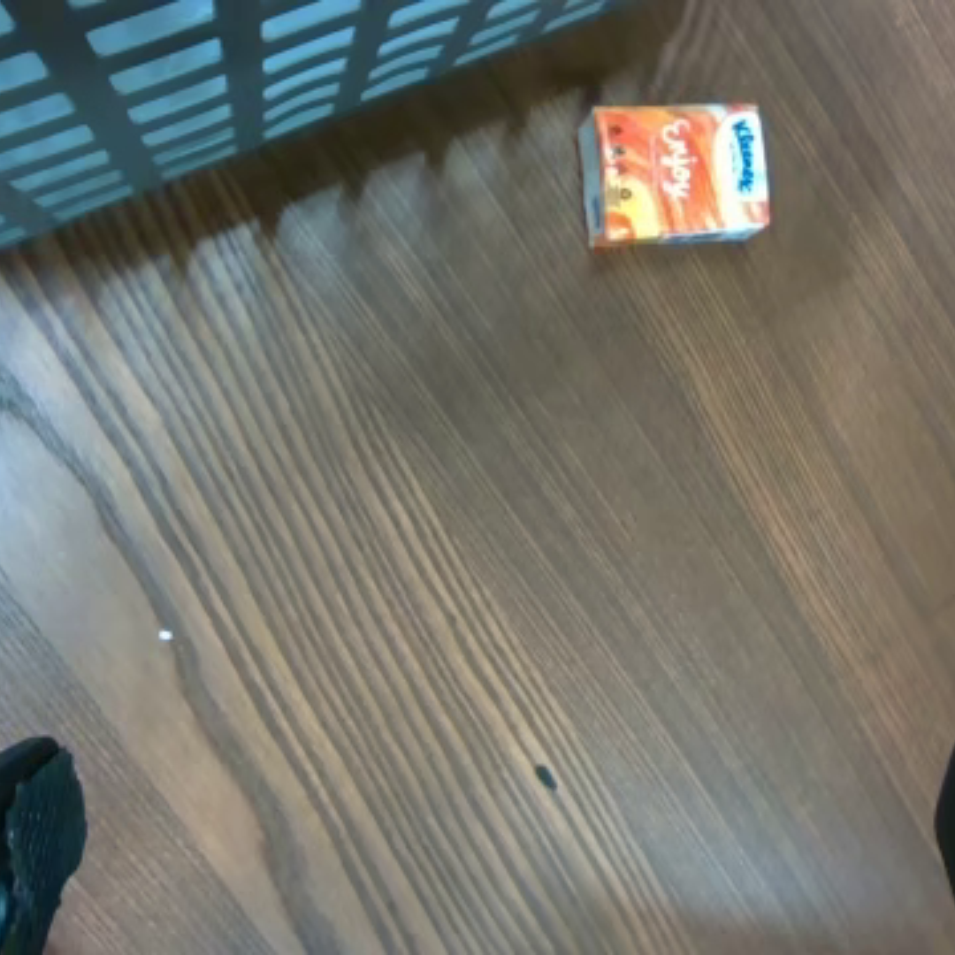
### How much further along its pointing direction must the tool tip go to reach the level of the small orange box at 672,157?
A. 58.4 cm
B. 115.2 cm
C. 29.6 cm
C

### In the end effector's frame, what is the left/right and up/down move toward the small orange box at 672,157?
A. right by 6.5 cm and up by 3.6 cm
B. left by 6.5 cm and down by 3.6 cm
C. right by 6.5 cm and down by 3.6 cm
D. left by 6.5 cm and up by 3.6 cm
A

